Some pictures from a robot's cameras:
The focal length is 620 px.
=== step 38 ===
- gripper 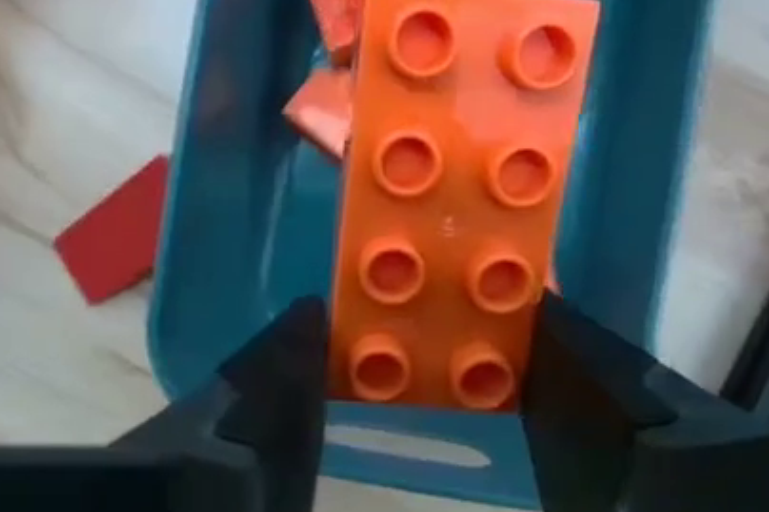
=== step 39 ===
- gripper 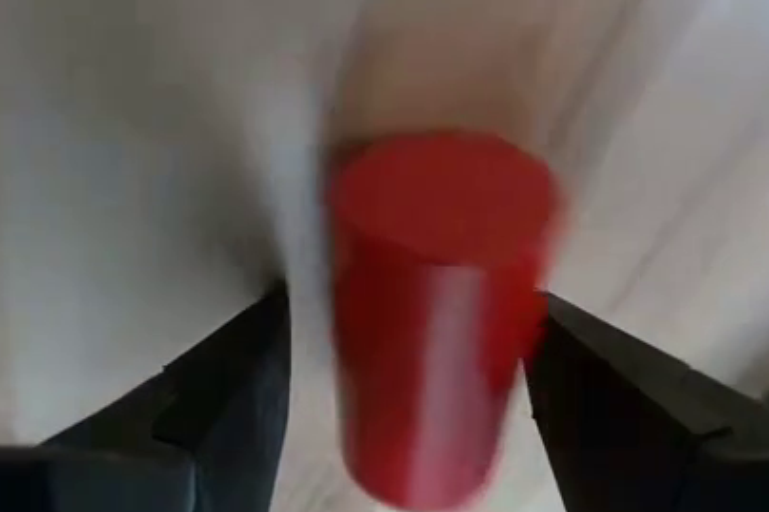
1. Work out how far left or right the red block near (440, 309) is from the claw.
right: 0.2 cm
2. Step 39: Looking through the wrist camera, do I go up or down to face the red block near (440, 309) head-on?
up
